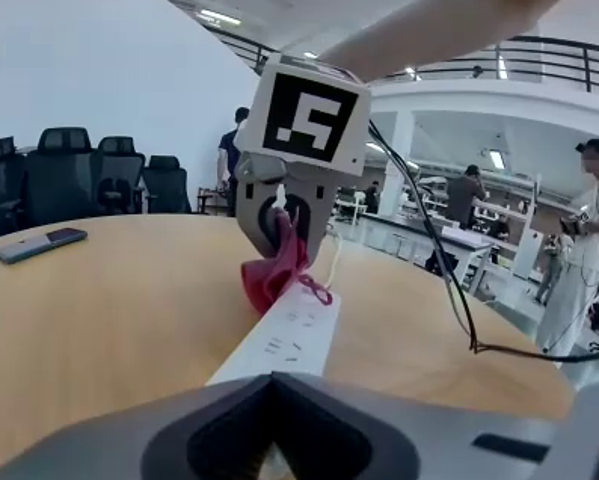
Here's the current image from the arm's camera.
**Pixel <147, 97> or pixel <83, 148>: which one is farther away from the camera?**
pixel <147, 97>

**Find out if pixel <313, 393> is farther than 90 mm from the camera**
no

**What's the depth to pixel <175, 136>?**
approx. 2484 mm

